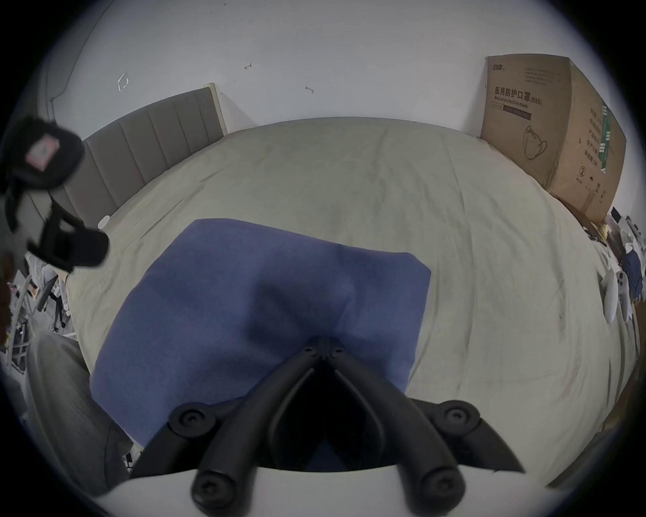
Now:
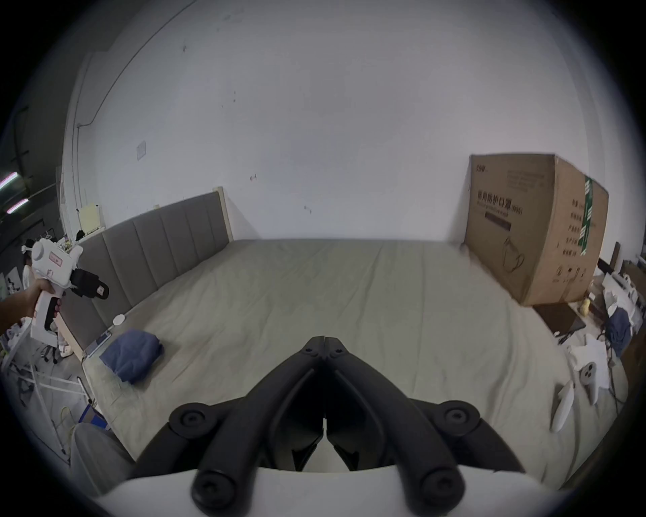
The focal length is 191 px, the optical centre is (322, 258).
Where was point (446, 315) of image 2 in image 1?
[475, 166]
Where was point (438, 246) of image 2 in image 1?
[454, 132]
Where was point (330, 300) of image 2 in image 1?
[339, 142]
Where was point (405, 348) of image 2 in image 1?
[438, 174]
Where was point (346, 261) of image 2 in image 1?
[355, 126]
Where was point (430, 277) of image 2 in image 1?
[450, 143]
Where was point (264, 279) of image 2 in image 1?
[262, 142]
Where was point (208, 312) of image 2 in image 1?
[197, 174]
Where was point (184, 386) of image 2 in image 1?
[154, 237]
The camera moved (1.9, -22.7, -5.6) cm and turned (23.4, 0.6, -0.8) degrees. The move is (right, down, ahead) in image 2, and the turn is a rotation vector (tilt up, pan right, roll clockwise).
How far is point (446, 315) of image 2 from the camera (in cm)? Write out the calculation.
In image 1: (475, 166)
Lens distortion: too large to triangulate
Estimated depth: about 44.6 cm
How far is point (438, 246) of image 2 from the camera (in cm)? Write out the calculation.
In image 1: (454, 132)
Lens distortion: too large to triangulate
Estimated depth: about 88.3 cm
